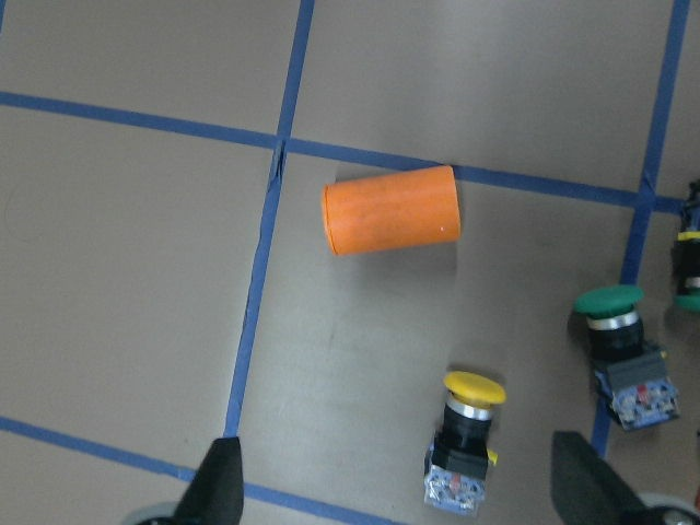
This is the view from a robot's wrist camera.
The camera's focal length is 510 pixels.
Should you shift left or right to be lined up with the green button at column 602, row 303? right
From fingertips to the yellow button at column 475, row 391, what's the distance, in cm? 15.6
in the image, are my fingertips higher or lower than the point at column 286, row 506 Higher.
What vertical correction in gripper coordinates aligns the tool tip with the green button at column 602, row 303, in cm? up 2.0
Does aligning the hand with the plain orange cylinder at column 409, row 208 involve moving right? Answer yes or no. Yes.
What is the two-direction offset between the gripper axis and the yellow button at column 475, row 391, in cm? right 5.9, down 3.4
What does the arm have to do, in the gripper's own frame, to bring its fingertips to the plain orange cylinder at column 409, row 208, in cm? right 1.9, up 7.4, forward 14.3
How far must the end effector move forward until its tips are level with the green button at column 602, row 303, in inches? 5.3
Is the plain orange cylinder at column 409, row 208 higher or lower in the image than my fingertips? Higher.
